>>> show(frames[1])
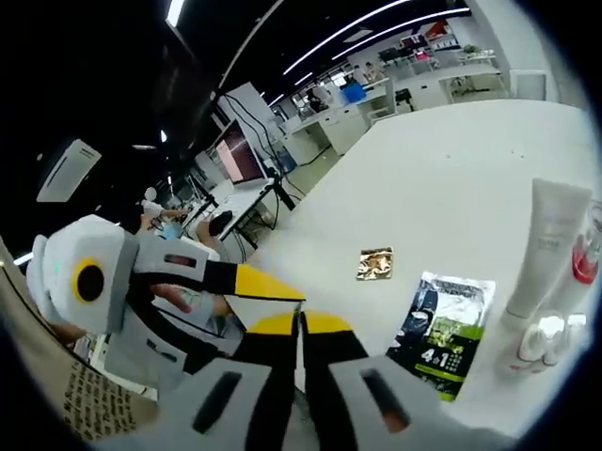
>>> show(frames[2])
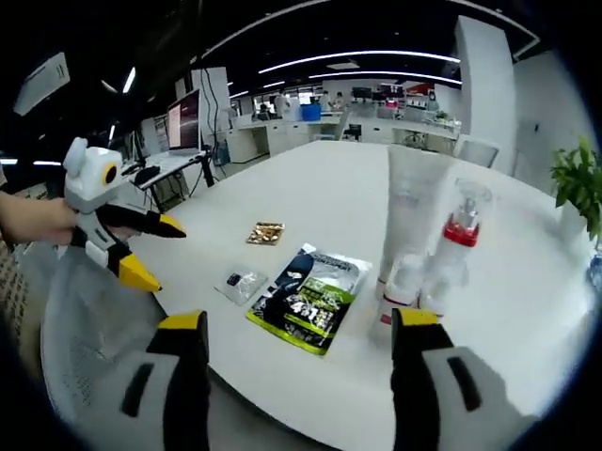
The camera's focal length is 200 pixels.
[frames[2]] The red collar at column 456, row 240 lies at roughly 5.3 inches from the camera.
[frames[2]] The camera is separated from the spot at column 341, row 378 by 6.1 inches.
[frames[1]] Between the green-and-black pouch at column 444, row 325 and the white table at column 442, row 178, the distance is 13.2 inches.
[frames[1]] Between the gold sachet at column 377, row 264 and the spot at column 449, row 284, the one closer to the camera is the spot at column 449, row 284.
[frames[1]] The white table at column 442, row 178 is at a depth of 14.2 inches.
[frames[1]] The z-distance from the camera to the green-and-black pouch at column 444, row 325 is 6.7 inches.
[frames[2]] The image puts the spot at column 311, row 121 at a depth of 100.4 inches.
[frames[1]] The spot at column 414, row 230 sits 12.7 inches from the camera.
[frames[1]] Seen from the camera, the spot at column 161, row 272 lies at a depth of 4.4 inches.
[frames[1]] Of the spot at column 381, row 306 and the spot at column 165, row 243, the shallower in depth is the spot at column 165, row 243.
